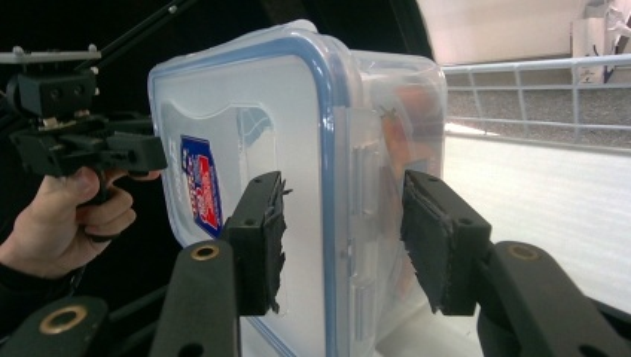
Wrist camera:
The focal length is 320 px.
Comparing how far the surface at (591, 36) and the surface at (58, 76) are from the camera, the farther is the surface at (591, 36).
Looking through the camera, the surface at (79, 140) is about 0.229 m away.
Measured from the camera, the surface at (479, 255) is 0.074 m away.
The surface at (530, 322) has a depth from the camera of 0.052 m.
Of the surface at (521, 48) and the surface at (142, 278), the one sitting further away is the surface at (521, 48).
